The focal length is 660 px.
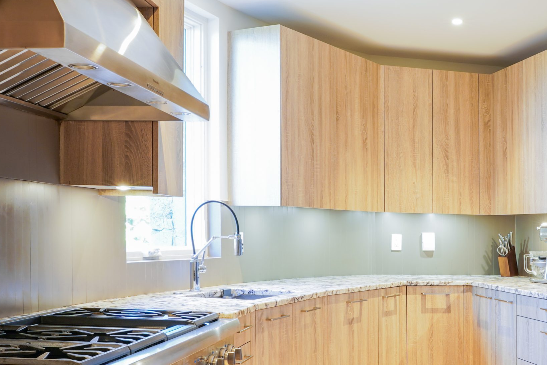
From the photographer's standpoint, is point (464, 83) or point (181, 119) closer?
point (181, 119)

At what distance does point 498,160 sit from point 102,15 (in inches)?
126

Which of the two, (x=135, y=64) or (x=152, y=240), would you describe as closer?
(x=135, y=64)

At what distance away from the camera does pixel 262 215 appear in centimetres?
421

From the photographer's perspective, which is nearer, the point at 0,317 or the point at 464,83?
the point at 0,317

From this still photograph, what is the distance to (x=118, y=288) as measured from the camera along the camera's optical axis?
10.3 ft

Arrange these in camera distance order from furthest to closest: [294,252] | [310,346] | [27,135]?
[294,252]
[310,346]
[27,135]

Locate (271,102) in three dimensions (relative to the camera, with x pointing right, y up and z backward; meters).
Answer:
(0.01, 0.46, -3.91)

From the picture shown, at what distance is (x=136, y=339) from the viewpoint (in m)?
2.05

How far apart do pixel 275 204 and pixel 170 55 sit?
147 centimetres

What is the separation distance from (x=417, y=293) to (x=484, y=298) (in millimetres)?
437

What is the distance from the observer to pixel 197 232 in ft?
12.5

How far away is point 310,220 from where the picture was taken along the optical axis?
4.59m

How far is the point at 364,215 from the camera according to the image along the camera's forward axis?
4.90m

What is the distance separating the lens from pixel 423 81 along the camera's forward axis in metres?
4.67

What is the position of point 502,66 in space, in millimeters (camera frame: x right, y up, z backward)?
(1857, 951, -5178)

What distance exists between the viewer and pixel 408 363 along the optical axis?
13.7 feet

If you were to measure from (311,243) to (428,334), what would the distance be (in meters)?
1.01

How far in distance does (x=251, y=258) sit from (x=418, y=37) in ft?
6.22

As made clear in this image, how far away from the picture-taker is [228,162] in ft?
13.2

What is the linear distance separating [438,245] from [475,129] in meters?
0.95

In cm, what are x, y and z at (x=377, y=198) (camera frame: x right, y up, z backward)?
(72, -11, -454)

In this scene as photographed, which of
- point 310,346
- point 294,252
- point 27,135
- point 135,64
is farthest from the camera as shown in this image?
point 294,252
